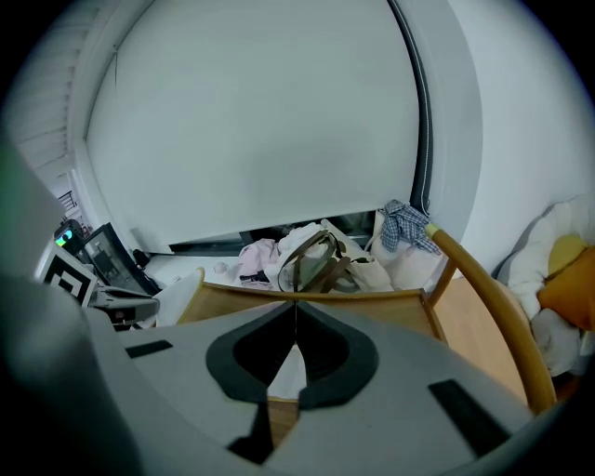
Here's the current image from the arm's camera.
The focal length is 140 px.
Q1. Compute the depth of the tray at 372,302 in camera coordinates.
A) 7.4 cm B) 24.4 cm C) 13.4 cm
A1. B

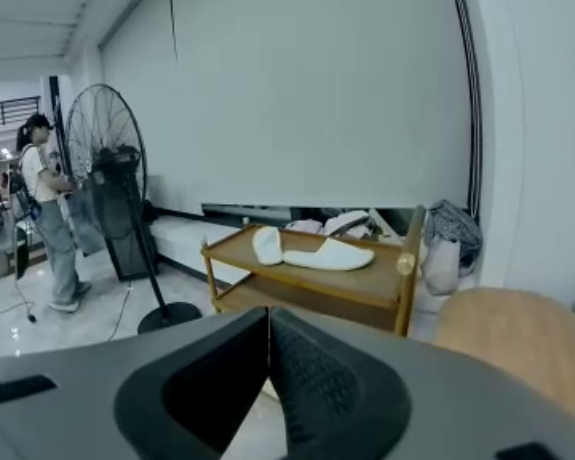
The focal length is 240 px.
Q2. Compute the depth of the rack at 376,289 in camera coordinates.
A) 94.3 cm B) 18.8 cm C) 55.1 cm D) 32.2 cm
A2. C

